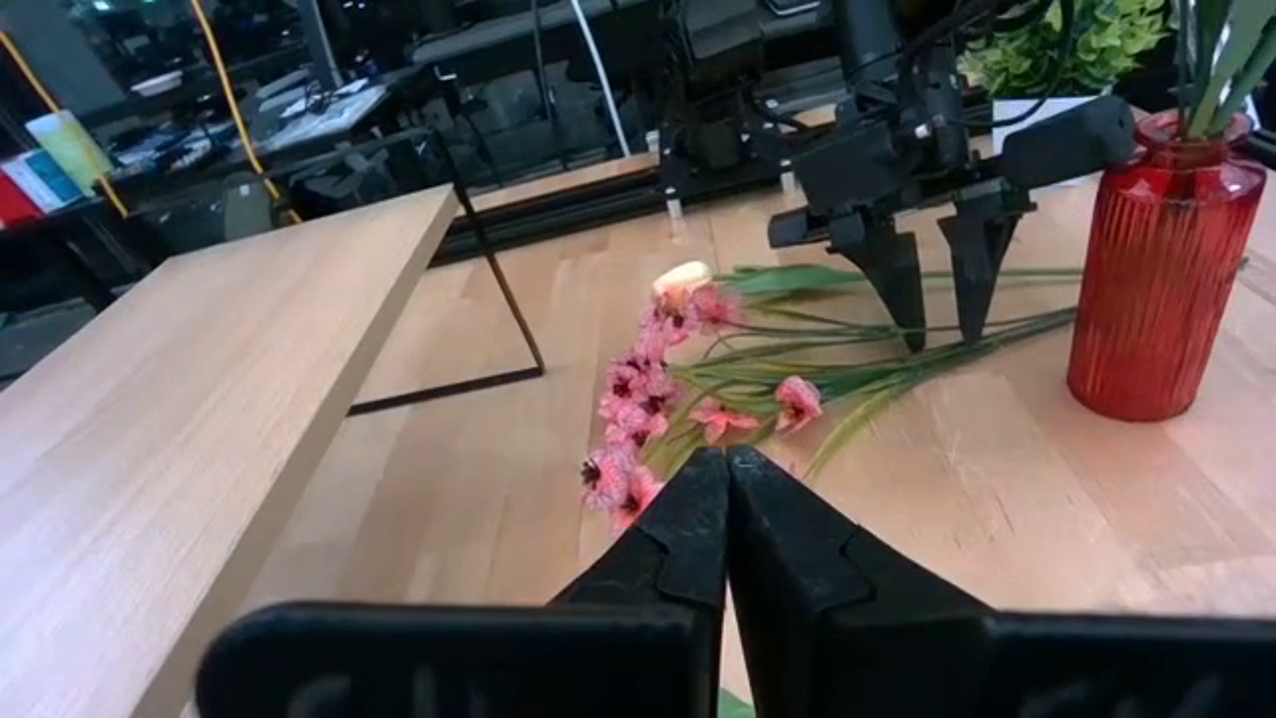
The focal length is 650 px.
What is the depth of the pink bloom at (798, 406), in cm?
35.0
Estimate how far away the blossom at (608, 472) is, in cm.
31.4
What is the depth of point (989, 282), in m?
0.34
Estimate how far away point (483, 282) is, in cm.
59.9
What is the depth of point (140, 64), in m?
2.86
